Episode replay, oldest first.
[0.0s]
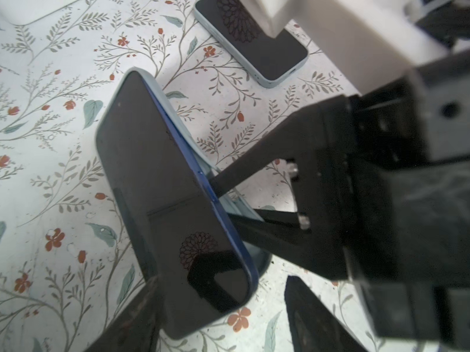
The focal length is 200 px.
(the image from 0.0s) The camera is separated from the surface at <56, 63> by 21.6 cm.
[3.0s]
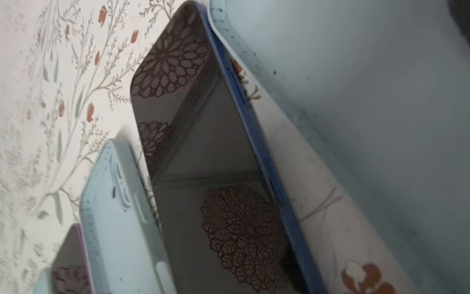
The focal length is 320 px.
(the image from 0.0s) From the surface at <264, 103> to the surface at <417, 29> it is 16.0 cm.
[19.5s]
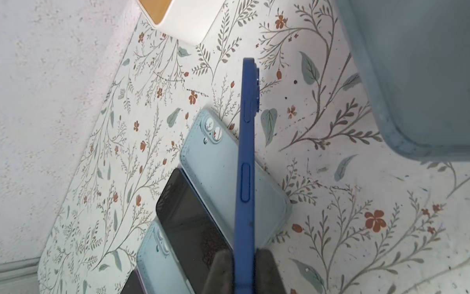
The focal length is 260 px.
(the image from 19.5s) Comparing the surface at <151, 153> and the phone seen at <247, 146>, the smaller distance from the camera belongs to the phone seen at <247, 146>.
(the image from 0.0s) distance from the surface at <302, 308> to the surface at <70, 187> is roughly 20.7 cm
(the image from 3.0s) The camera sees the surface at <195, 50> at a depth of 14.9 cm.
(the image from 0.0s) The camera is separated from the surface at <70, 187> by 17.7 cm.
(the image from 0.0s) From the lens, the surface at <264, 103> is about 21.9 cm away.
